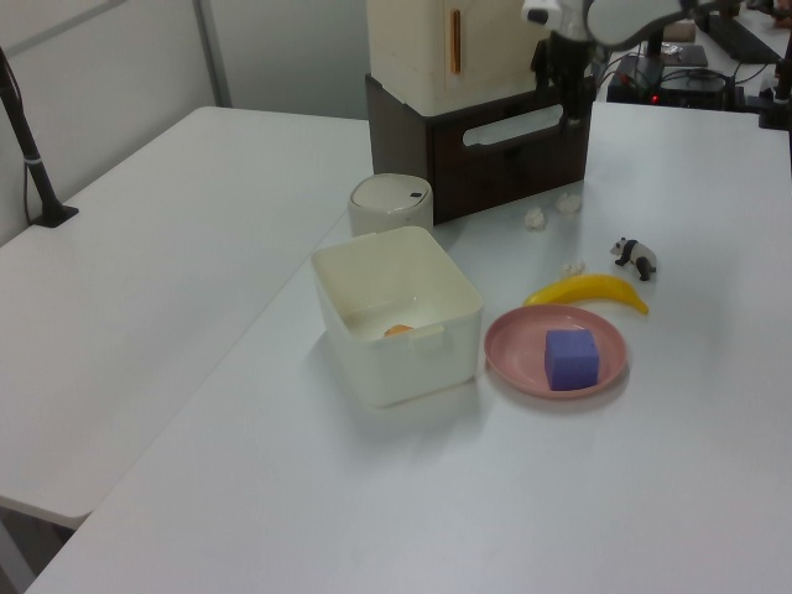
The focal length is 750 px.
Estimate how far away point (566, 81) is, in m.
1.213
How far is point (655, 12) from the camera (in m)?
0.955
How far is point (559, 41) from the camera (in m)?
1.157
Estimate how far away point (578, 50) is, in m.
1.155
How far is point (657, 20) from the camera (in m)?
0.960
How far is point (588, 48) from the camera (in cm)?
116.1
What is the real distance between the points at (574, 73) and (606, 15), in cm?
20.9
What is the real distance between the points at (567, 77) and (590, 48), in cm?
6.1
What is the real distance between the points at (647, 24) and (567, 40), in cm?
20.1
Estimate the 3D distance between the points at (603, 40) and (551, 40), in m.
0.181
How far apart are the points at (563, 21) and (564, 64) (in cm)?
7.3
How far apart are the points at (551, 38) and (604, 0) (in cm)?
20.2
